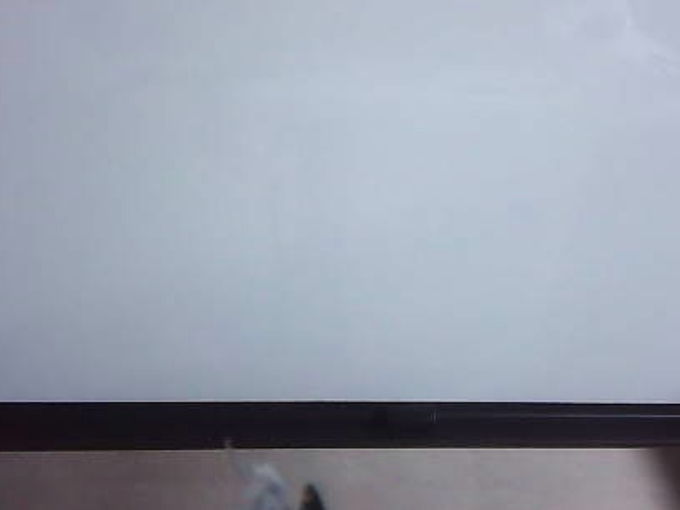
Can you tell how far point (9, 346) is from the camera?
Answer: 46.7cm
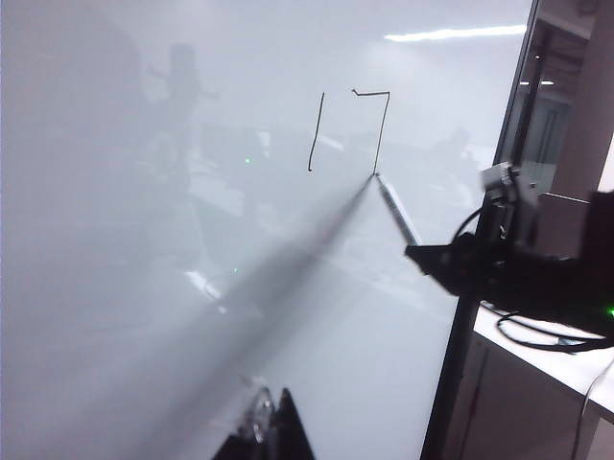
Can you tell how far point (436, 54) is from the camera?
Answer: 50.2cm
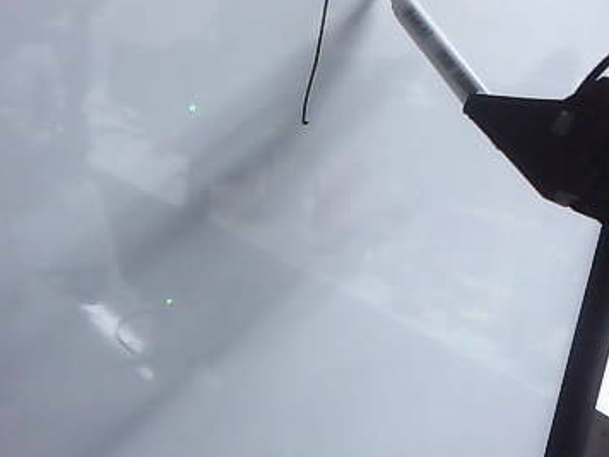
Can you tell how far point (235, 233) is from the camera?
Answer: 45.7cm
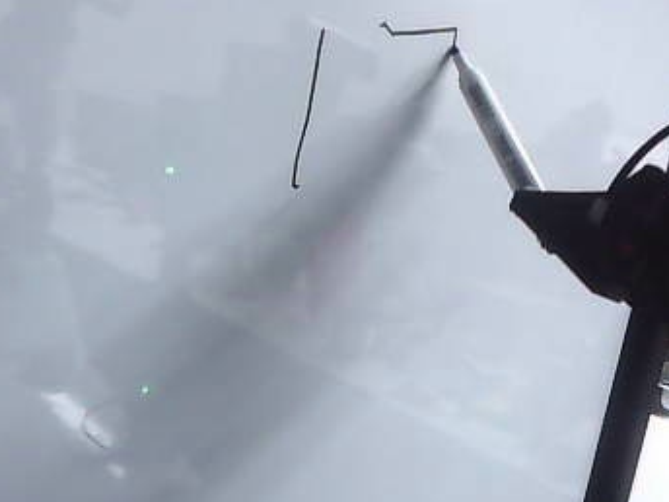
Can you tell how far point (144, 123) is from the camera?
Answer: 39.8cm
